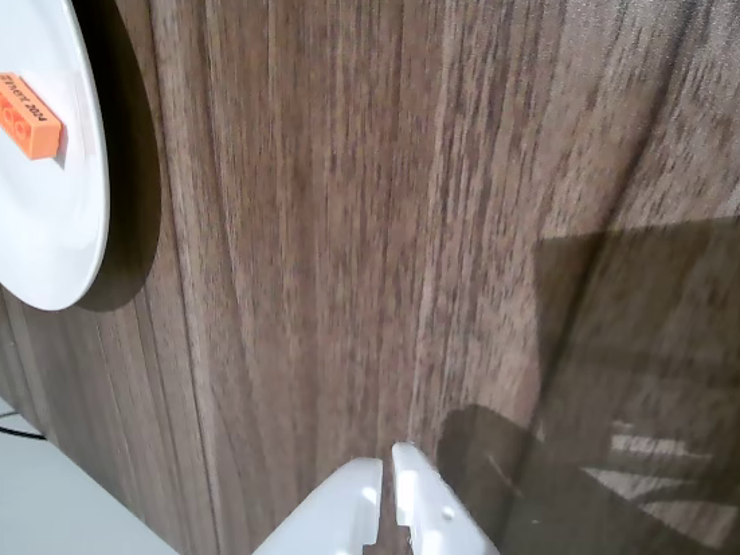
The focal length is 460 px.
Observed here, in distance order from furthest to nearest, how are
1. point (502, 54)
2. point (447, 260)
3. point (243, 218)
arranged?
point (243, 218) → point (447, 260) → point (502, 54)

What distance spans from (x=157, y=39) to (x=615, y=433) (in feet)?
0.59

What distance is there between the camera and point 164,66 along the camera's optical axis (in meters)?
0.16

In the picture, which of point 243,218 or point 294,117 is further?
point 243,218

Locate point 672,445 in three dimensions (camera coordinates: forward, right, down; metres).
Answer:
(0.110, 0.068, 0.038)

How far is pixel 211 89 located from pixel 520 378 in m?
0.13

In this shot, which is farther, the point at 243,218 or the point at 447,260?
the point at 243,218

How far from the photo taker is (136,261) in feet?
0.69

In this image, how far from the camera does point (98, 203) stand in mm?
165

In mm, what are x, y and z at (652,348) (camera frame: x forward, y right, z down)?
(106, 61, 15)

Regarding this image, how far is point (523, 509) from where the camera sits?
13.7cm

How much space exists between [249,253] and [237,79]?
0.06 meters

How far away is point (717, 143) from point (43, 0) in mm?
206

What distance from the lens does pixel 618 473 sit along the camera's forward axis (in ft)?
0.39

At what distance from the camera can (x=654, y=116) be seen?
0.09 m

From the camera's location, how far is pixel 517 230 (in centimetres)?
11.3

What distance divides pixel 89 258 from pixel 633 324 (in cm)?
18.8

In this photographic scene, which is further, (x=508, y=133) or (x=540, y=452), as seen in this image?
(x=540, y=452)

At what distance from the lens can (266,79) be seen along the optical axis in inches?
5.38

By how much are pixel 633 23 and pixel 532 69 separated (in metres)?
0.02

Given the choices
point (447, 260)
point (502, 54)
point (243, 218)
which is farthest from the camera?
point (243, 218)

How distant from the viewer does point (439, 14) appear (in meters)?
0.11

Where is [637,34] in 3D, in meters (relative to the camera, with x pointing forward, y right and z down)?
(0.090, 0.048, -0.044)
